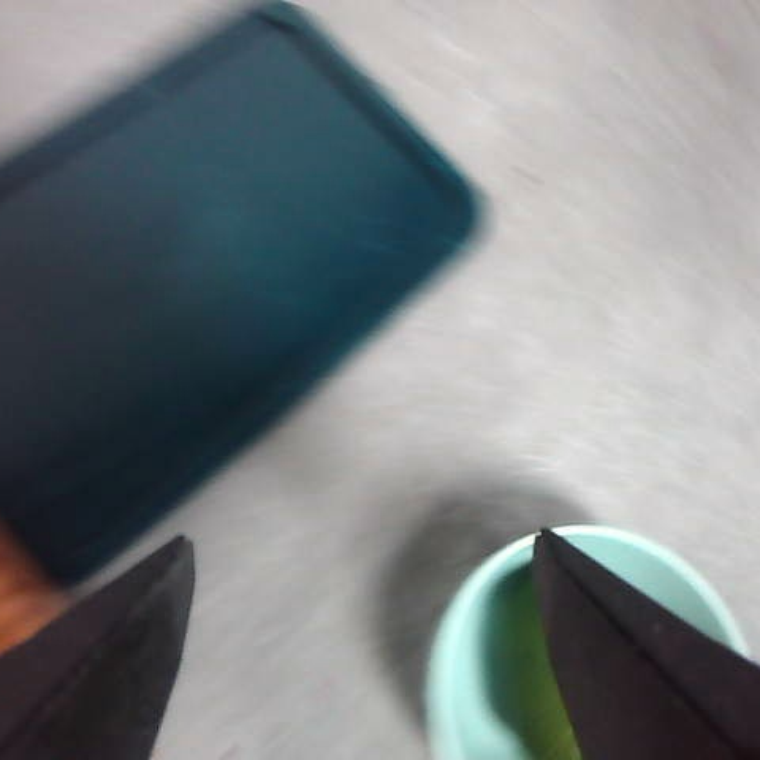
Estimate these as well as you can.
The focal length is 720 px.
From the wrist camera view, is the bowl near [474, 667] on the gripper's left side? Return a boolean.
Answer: False
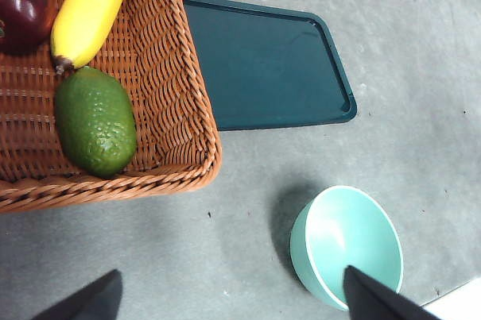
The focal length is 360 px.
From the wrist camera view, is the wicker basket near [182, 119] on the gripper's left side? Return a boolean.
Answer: True
